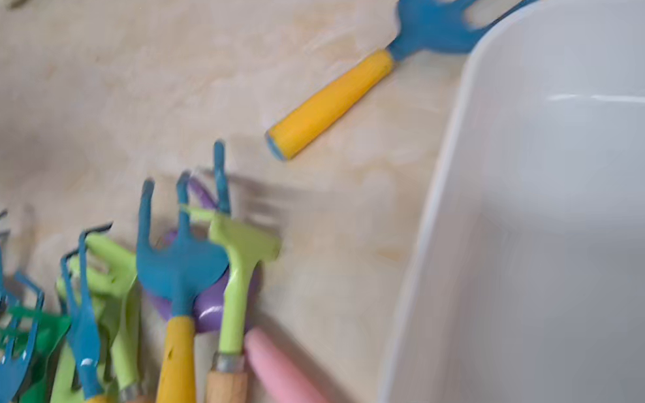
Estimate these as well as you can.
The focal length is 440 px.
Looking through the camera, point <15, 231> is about 38 cm away.
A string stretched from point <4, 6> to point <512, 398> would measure 70 cm.
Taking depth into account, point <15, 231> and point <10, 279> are 5 cm apart.
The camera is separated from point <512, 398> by 23 cm.
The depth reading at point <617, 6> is 24 cm.
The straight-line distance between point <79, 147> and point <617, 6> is 42 cm.
